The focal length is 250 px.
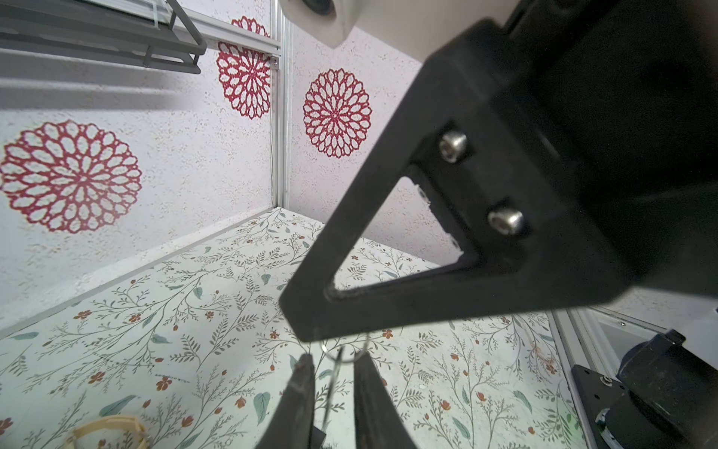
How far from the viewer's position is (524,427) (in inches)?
12.32

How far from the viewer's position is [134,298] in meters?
0.422

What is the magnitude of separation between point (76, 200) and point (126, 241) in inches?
4.25

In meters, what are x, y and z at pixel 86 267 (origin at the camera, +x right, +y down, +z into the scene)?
(-0.450, 0.076, 0.449)

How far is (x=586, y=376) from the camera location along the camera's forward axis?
37.0cm

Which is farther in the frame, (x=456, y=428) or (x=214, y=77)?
(x=214, y=77)

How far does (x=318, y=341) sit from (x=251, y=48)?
0.698 metres

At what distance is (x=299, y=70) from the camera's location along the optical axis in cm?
67.5

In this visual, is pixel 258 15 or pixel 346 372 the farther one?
pixel 258 15

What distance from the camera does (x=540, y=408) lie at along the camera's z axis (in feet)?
1.098

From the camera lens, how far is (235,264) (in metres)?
0.528

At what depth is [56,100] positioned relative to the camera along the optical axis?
36.3cm

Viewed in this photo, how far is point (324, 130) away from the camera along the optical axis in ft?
2.301

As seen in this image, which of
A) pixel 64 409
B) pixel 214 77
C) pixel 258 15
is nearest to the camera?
pixel 64 409

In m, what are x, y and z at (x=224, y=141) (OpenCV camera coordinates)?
(-0.281, -0.189, 0.626)

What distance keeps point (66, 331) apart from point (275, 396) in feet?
1.043

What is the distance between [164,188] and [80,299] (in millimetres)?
228

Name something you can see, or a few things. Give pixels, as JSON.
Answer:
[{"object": "thin key ring", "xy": [346, 352]}]
